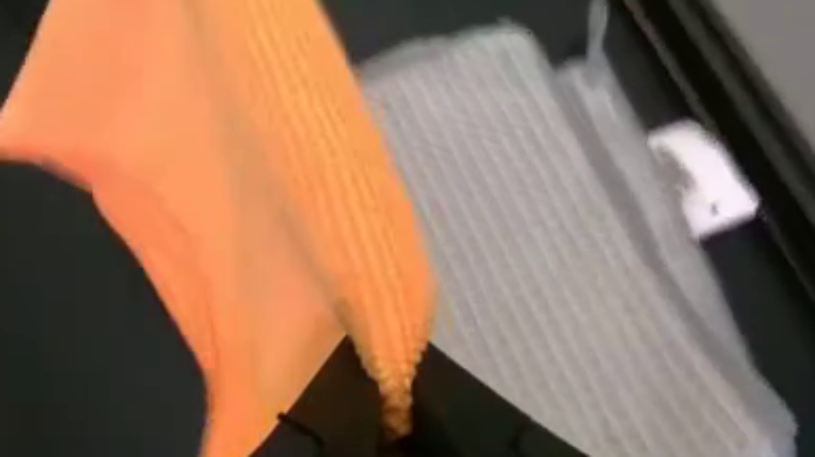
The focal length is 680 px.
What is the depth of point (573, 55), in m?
0.314
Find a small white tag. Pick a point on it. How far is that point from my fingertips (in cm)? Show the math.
Where the fingertips would meet: pixel (379, 363), depth: about 10.9 cm
Small white tag: pixel (721, 201), depth: about 27.6 cm
Ahead = object depth - fingertip depth = 27.6 - 10.9 = 16.7 cm
Right of the fingertips: about 15.6 cm
Down from the fingertips: about -3.7 cm
Distance = sqrt(ahead^2 + right^2 + down^2) = sqrt(16.7^2 + 15.6^2 + (-3.7)^2) = 23.2 cm
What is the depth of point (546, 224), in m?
0.274
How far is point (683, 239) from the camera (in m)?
0.267
